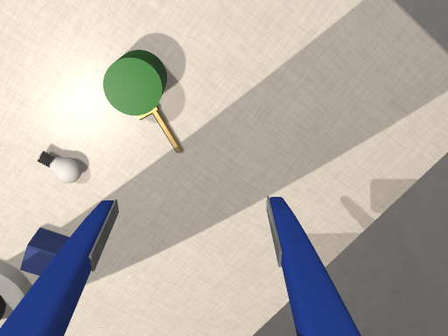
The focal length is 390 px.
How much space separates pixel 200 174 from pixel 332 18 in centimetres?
18.0

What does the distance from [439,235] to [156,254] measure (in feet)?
4.550

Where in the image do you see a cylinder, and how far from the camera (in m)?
(134, 83), 0.295 m

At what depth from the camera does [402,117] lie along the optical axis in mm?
356

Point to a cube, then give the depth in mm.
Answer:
(42, 251), 366 mm

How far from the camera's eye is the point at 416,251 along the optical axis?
1.492m

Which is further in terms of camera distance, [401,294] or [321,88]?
[401,294]

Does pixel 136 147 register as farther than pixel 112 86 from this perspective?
Yes

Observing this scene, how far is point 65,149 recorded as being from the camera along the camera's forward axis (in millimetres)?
357

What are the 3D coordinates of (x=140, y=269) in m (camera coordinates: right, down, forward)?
(-0.090, 0.109, 0.419)

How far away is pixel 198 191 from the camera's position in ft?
1.250

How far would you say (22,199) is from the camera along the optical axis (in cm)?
37.8

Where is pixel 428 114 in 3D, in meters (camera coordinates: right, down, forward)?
(0.187, -0.049, 0.355)

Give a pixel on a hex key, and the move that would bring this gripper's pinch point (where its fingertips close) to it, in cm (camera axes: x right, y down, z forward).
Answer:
[163,128], offset (-4.3, -4.8, 21.1)

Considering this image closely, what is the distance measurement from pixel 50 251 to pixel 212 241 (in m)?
0.157

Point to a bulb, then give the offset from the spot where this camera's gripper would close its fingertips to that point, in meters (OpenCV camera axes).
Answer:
[61,167], offset (-0.132, -0.013, 0.207)

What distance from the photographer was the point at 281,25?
12.53 inches

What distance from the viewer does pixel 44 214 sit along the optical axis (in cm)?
38.6

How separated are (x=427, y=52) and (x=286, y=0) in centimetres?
13.1

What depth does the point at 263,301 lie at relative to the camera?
1.458ft
